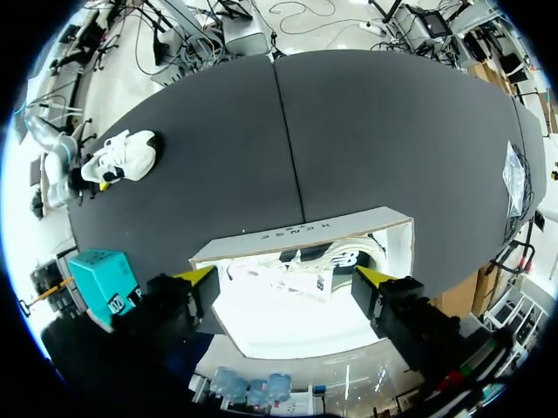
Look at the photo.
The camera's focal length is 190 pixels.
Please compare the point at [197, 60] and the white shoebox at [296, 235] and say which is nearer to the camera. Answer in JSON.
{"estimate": "white shoebox at [296, 235]"}
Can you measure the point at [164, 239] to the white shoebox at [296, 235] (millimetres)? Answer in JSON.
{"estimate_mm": 338}
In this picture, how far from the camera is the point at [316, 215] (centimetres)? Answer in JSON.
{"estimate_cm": 35.1}
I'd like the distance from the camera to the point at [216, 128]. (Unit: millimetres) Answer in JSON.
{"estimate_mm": 335}
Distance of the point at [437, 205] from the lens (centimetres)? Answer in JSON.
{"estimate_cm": 32.4}
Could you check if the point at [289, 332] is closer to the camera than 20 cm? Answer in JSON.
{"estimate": false}
